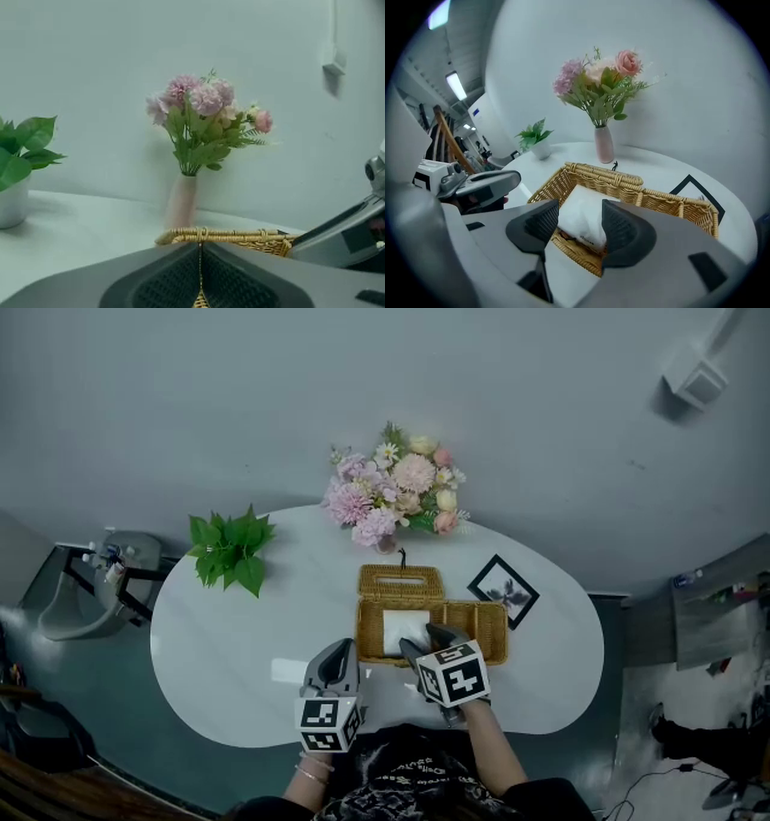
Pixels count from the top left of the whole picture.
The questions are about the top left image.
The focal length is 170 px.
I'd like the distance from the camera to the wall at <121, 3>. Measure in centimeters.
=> 34 cm.
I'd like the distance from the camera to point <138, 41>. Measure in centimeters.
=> 37 cm.
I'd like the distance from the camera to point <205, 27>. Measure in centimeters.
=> 40 cm.
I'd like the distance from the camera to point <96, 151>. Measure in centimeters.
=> 40 cm.
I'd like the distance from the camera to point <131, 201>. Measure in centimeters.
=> 44 cm.
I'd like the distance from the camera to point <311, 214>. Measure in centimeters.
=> 60 cm.
